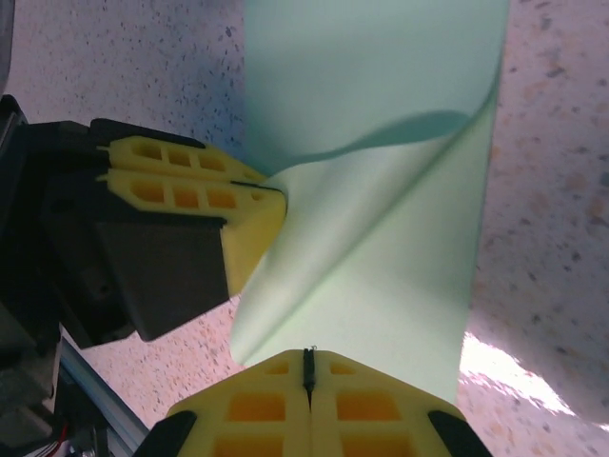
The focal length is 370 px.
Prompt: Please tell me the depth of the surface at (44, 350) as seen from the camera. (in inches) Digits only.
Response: 3.9

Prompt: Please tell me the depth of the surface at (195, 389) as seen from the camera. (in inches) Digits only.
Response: 8.7

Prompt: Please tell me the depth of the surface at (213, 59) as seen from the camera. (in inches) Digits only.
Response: 6.7

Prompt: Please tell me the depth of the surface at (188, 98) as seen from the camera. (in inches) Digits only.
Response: 7.4

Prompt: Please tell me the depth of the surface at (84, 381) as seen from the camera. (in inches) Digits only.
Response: 14.6

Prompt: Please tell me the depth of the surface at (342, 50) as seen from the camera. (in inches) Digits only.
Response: 4.9

